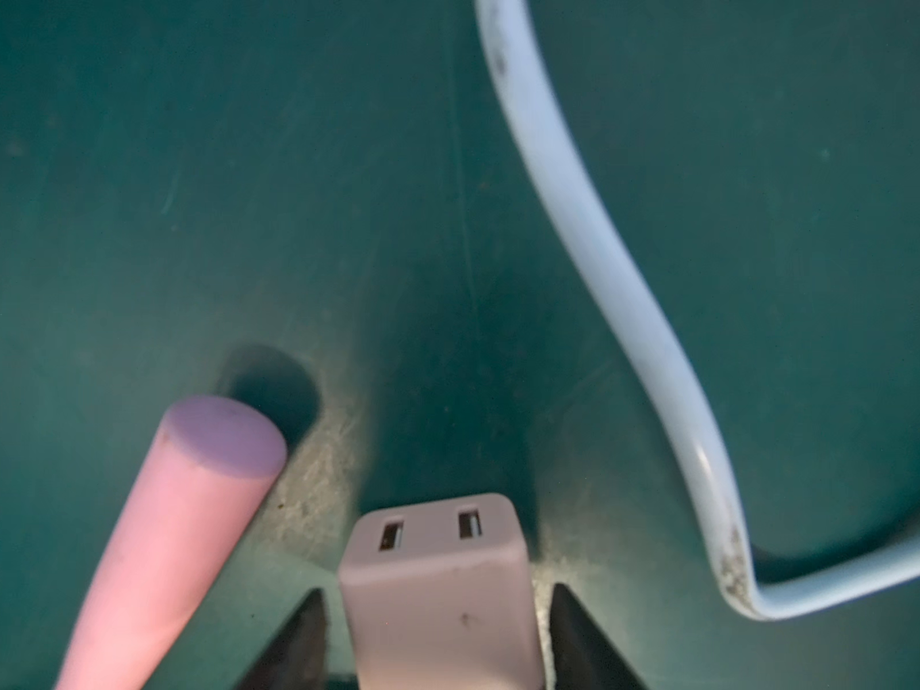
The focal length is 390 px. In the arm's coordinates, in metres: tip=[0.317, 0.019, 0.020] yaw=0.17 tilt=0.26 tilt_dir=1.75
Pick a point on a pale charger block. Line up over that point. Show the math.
Pale charger block: at (439, 603)
Going straight down, the gripper lands at: (436, 595)
Offset right in the image ≈ 0.000 m
Offset up in the image ≈ 0.010 m (measured in the arm's xy plane; from this camera angle, the point appears below the landing spot)
Image right, in the arm's axes = (cos(yaw), sin(yaw)) = (cos(0.17), sin(0.17)) = (0.986, 0.169)
Image up, in the arm's axes = (-sin(yaw), cos(yaw)) = (-0.169, 0.986)
Move = offset right × image right + offset up × image up = 0.000 × (0.986, 0.169) + 0.010 × (-0.169, 0.986) = (-0.002, 0.010) m
New position = tip + move = (0.317, 0.019) + (-0.002, 0.010) = (0.315, 0.029) m
Distance to move = √((-0.002)² + 0.010²) = 0.010 m
Lined up to begin with (within 0.02 m)? 0.010 < 0.02, so yes
